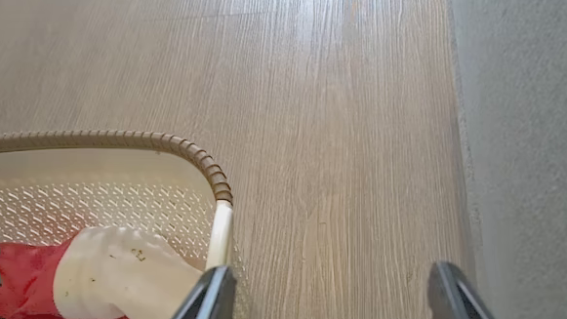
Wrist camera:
Of point (55,42) and point (311,245), the one with the larger depth is point (55,42).
Seen from the camera, point (350,318) lies at a depth of 38.4 centimeters.
The actual distance between point (19,161) and point (311,245) is close to 23.3 centimeters.
The z-distance from the camera to point (442,98) is 49.6 centimeters.
Point (19,161) has a depth from the camera of 33.8 centimeters.
The range from the camera to point (510,174) is 23.5 centimeters.
